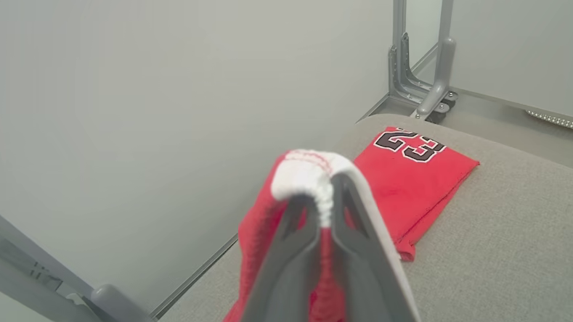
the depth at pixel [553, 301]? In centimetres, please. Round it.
35 centimetres
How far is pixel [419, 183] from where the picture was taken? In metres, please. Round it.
0.48 metres
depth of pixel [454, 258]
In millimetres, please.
408 millimetres
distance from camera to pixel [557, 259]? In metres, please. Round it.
0.39 metres
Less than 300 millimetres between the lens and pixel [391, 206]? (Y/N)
N
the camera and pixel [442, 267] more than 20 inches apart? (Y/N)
N
